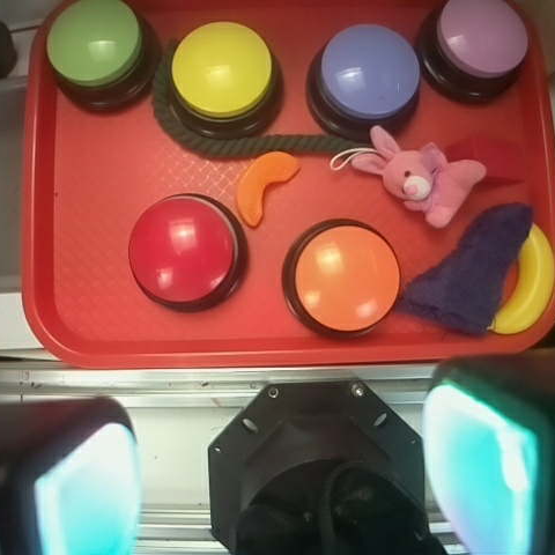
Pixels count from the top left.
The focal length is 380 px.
Can the hand, opened 5 cm, get around the lavender-blue button near [370, 75]? Return a boolean.
Answer: False
Depth to the lavender-blue button near [370, 75], please. Use cm. Digits only.
Answer: 26
